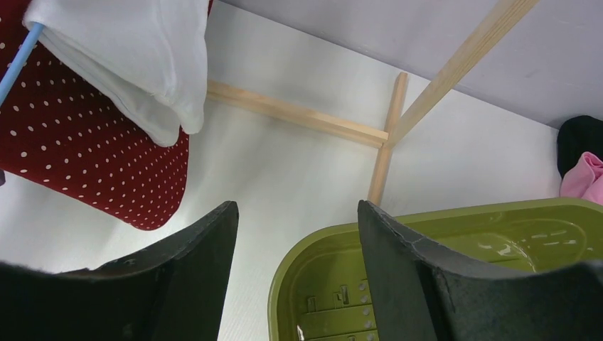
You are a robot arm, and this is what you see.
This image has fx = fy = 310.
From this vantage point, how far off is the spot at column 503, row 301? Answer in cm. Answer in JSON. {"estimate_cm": 4.7}
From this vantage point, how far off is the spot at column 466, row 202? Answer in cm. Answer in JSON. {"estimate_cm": 48.9}
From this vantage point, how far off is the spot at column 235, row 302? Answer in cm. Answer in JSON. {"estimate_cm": 43.1}
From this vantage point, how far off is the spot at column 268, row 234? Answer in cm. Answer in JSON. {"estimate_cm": 46.1}
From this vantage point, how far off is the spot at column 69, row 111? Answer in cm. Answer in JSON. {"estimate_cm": 20.8}
